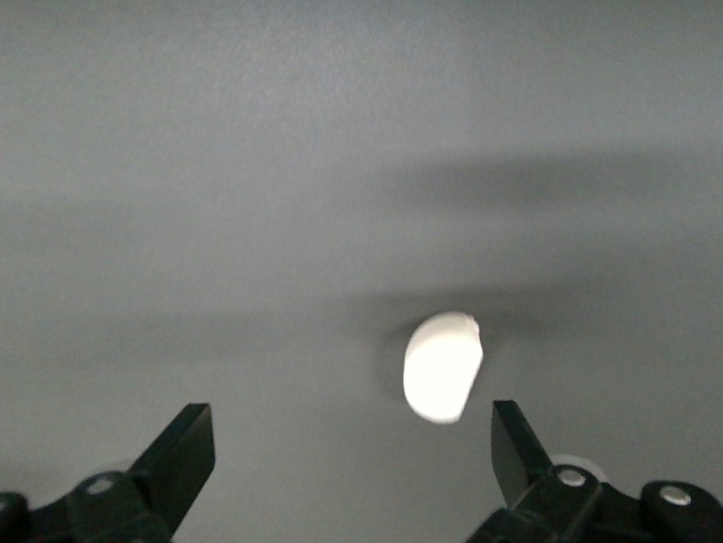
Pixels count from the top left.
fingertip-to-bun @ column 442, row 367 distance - 5 inches
